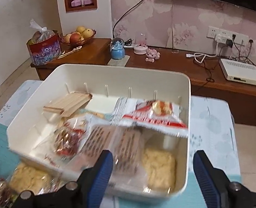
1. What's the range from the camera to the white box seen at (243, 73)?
Looks like 89.9 centimeters.
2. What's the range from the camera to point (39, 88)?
Looks like 32.9 centimeters.
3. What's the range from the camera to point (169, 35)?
Looks like 117.0 centimeters.
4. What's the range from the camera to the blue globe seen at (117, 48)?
Looks like 110.4 centimeters.
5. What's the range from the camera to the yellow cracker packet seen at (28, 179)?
Looks like 23.4 centimeters.
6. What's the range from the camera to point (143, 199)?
Looks like 19.8 centimeters.
